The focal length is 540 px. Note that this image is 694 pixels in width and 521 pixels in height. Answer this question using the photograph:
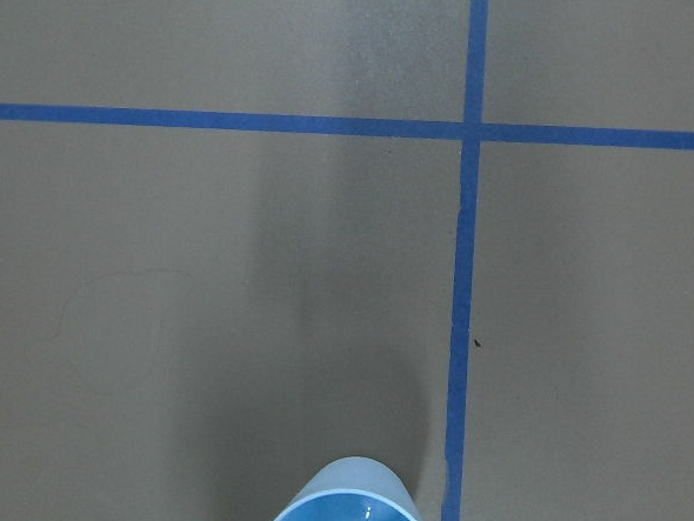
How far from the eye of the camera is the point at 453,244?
11.99 inches

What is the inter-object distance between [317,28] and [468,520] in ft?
0.953

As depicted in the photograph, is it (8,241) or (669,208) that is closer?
(669,208)

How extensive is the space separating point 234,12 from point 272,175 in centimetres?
10.2

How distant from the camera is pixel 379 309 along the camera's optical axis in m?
0.305

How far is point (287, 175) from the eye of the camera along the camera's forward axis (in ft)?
1.028

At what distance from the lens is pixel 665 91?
0.994 feet

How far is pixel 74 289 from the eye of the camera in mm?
316

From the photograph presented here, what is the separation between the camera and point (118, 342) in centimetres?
31.3

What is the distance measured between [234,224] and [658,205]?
23.7cm

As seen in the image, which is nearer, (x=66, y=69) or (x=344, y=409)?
(x=344, y=409)

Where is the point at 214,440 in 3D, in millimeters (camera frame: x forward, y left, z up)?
(306, 74, -101)

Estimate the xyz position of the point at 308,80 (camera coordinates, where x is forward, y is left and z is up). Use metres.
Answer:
(0.316, 0.022, 0.105)

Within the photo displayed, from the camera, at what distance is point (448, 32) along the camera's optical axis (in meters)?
0.313

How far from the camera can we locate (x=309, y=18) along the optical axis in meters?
0.319

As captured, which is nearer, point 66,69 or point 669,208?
point 669,208

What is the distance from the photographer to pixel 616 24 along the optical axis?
0.307 meters

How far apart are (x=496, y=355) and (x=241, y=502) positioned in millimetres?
163

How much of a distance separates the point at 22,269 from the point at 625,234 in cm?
34.6

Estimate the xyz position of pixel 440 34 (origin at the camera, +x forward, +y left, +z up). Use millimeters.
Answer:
(313, -54, 131)

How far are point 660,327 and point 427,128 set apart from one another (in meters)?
0.168
